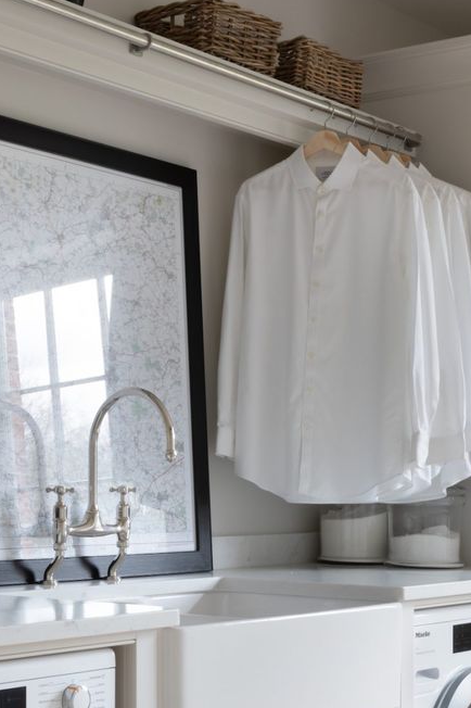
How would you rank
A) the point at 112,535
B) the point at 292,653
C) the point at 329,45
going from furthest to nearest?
the point at 329,45
the point at 112,535
the point at 292,653

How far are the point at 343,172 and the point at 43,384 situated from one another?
983mm

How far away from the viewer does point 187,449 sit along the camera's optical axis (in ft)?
11.1

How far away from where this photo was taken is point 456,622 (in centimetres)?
324

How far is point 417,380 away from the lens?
3.38 m

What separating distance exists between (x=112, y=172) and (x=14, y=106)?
31 centimetres

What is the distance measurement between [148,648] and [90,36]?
1309 mm

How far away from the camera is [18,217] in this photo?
9.81 ft

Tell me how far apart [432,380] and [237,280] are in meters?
0.55

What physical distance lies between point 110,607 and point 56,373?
0.79 metres

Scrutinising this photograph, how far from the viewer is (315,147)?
3.55 meters

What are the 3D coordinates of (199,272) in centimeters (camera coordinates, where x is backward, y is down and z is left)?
(-348, -20, 9)

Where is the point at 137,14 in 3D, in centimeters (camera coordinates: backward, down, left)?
(-336, -79, 23)

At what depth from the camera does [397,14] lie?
14.3 feet

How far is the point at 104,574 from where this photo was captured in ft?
10.1

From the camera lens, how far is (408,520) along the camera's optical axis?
3.68 metres

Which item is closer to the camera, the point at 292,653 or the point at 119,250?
the point at 292,653

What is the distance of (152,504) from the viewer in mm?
3272

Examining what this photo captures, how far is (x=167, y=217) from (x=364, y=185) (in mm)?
500

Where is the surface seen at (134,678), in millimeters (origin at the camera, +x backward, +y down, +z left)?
(-2344, 553, 174)

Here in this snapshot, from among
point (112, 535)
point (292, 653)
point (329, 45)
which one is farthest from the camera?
point (329, 45)

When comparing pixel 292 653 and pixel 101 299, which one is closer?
pixel 292 653

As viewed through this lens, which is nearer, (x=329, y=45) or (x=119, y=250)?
(x=119, y=250)
